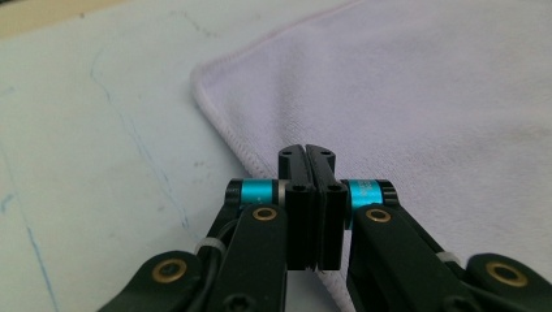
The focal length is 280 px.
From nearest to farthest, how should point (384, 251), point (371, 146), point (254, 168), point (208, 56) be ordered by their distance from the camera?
point (384, 251) → point (254, 168) → point (371, 146) → point (208, 56)

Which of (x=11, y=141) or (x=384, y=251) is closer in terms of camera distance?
(x=384, y=251)

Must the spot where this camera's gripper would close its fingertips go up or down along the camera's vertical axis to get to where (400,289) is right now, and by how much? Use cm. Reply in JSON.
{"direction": "down", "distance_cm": 1.7}

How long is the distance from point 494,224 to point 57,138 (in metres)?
0.212

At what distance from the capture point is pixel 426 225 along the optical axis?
0.126 m

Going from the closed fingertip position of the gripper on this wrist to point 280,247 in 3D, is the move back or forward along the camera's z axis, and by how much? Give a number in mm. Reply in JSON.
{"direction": "back", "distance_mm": 53}

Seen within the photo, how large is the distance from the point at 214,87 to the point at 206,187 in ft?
0.206

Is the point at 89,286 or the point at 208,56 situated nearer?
the point at 89,286

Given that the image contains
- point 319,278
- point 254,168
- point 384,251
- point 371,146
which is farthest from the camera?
point 371,146

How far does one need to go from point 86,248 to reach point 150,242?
0.083 feet

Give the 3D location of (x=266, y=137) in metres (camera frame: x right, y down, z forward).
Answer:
(-0.005, -0.010, 0.146)

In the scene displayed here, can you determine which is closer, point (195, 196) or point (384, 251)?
point (384, 251)

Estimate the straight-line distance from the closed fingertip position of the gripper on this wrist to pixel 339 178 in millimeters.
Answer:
27

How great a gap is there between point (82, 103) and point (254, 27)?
11.5 centimetres

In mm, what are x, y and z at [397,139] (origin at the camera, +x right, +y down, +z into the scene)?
(64, -9, 149)

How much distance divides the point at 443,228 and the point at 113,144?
160 mm

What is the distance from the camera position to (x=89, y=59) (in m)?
0.169

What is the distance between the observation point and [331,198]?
7.8cm

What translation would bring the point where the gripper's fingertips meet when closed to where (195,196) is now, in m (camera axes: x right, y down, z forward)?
(-0.046, 0.011, 0.014)

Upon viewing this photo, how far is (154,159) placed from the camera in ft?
0.447

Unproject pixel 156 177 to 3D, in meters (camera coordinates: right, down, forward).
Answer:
(-0.056, 0.010, 0.131)

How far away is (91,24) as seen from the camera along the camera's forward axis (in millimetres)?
186

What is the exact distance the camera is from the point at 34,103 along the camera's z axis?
5.92 inches

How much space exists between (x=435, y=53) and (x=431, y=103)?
0.046 m

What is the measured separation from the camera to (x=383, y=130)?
152 millimetres

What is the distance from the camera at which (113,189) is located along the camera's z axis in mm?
128

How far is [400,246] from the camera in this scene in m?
0.062
